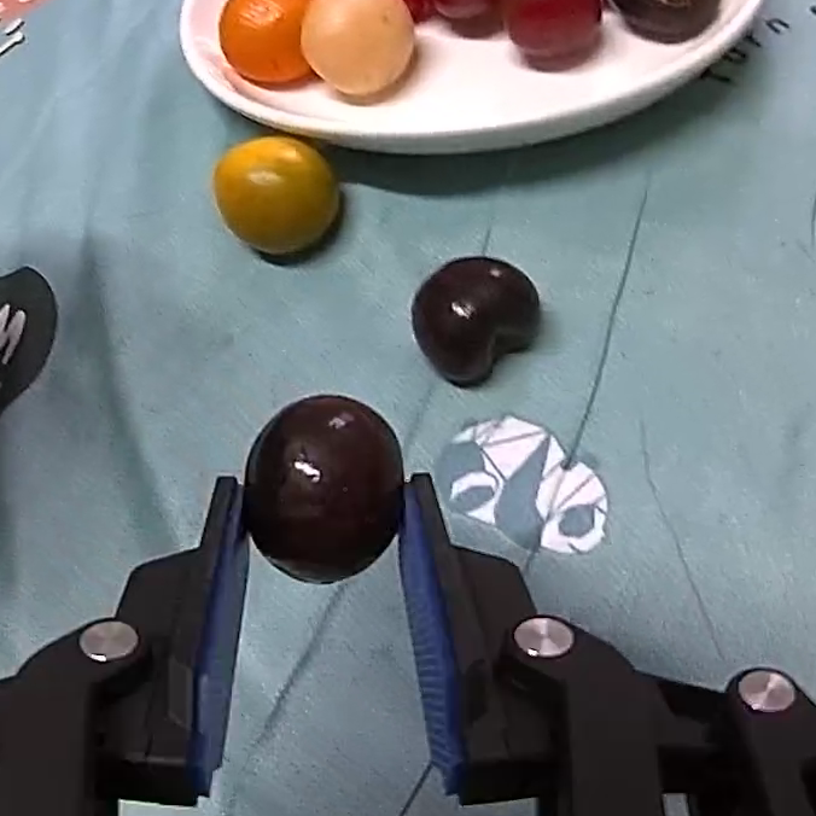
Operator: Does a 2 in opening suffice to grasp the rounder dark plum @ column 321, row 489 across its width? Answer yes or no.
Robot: Yes.
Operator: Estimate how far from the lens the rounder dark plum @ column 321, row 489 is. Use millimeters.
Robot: 109 mm, roughly.
